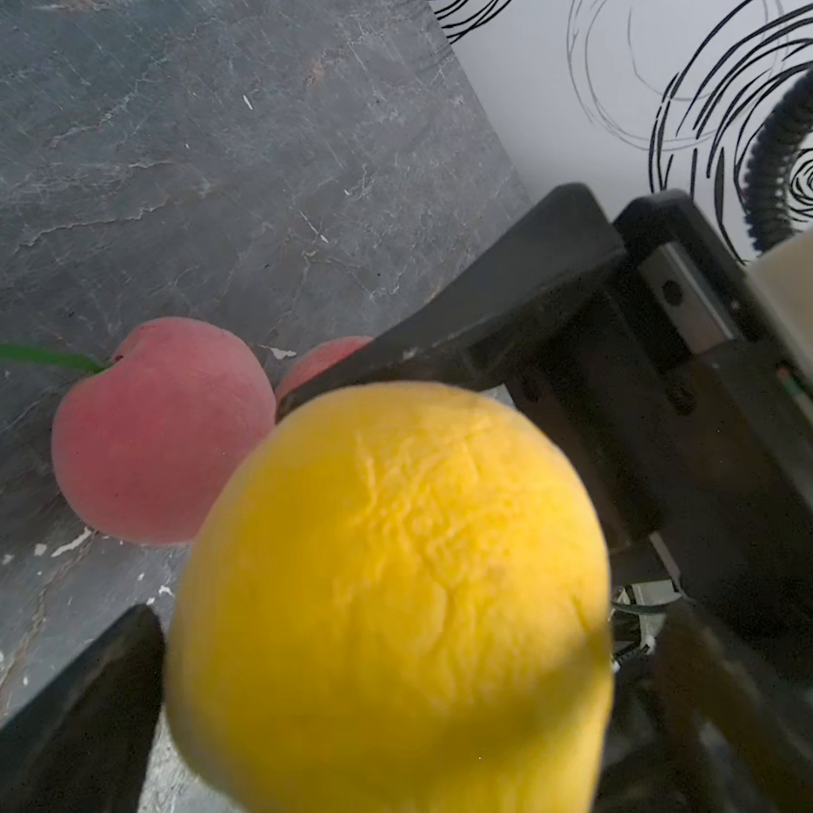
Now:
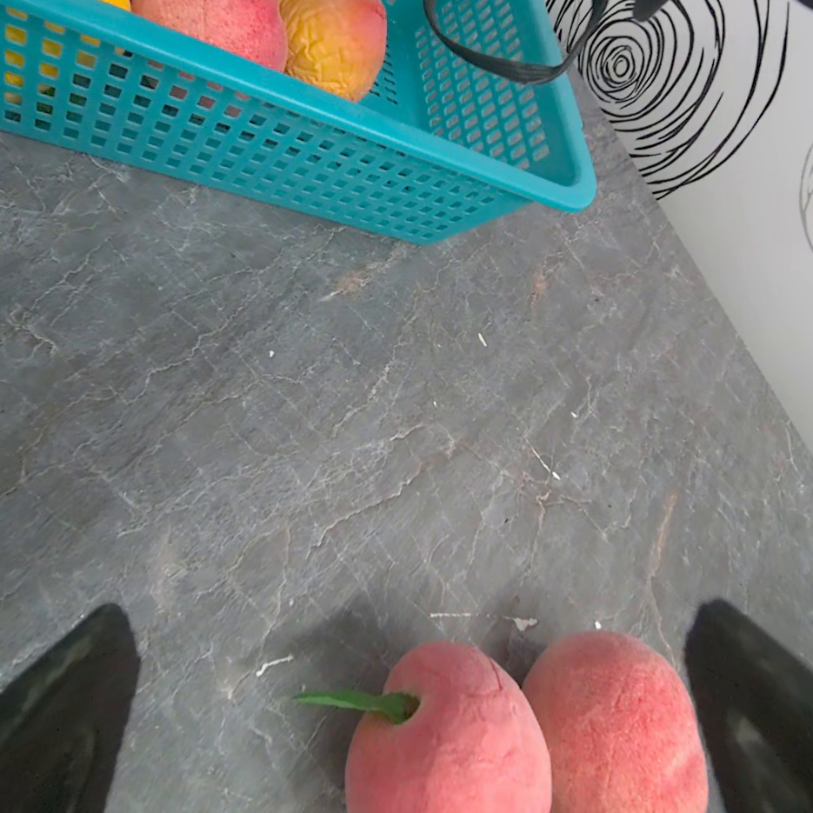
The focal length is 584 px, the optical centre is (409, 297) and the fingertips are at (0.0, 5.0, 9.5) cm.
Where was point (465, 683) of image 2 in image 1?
[184, 330]
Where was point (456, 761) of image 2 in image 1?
[161, 376]
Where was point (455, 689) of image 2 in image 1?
[172, 334]
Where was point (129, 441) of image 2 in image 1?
out of view
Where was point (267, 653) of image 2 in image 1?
out of view
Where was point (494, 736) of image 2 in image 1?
[206, 359]
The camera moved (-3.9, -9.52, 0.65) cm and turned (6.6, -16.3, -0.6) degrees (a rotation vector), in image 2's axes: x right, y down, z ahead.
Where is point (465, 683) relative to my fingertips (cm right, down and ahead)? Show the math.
Same point in image 1: (184, 330)
Lens distortion: small, but non-square pixels can throw off triangulation
Depth ≈ 20.9 cm
Right of the camera ≈ 2.0 cm
Down from the camera ≈ 12.9 cm
Offset = (right, down, depth) - fingertips = (2.0, 12.9, 20.9) - (0.0, 5.0, 9.5) = (2.0, 7.9, 11.4) cm
Between the fingers? no
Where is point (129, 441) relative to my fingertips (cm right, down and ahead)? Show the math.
Same point in image 1: out of view, so can't triangulate
Depth ≈ 23.4 cm
Right of the camera ≈ -11.2 cm
Down from the camera ≈ 5.4 cm
Offset = (right, down, depth) - fingertips = (-11.2, 5.4, 23.4) - (0.0, 5.0, 9.5) = (-11.2, 0.4, 13.9) cm
Between the fingers? no
